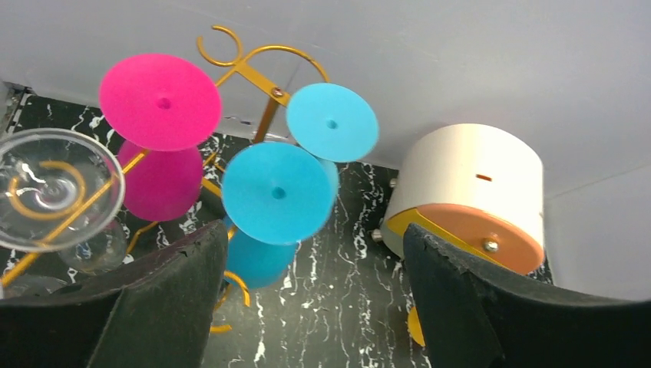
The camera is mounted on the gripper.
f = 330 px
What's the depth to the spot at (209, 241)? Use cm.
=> 12.2
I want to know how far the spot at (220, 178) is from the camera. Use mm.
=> 566
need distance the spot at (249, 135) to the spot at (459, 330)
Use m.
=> 0.565
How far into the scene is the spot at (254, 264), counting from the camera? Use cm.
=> 29.6
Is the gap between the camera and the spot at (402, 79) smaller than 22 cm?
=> no
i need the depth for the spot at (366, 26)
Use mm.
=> 411
